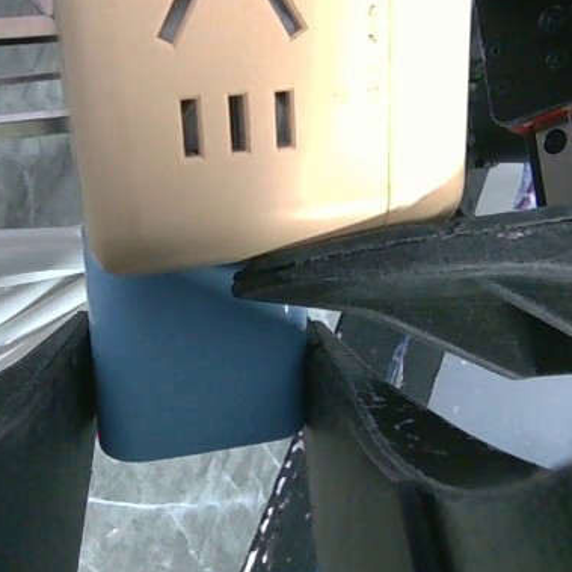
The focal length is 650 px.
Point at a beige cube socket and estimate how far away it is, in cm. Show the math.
Location: (263, 3)
Edges: (65, 79), (467, 79)
Span in the image = 467 - 65 = 402 px
Physical span ≈ 5.5 cm
Distance from the camera = focal length * physical span / span in the image = 650 * 5.5 / 402 = 8.9 cm
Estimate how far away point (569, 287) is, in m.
0.112
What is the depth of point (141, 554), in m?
0.277
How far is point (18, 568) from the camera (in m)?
0.088
